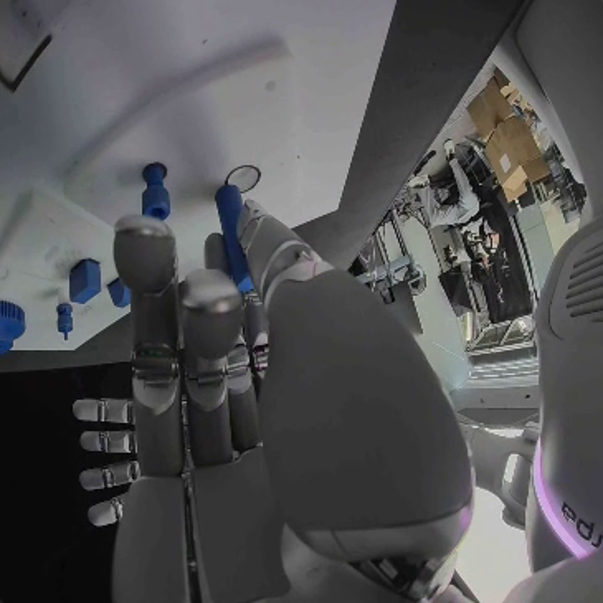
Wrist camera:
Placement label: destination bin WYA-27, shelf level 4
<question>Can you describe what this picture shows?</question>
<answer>A grey robotic hand is in front of a pale surface with several blue parts on it, and a cluttered room with cardboard boxes is visible to the right.</answer>
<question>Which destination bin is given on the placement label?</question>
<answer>WYA-27</answer>
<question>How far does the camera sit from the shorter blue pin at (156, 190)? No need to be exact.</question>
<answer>It's about 8cm away.</answer>
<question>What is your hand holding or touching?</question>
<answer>A long blue rod-like part</answer>
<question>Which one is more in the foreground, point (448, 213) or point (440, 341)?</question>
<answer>Looks like point (448, 213).</answer>
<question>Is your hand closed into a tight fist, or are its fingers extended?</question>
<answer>Fingers extended</answer>
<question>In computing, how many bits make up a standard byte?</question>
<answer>Eight</answer>
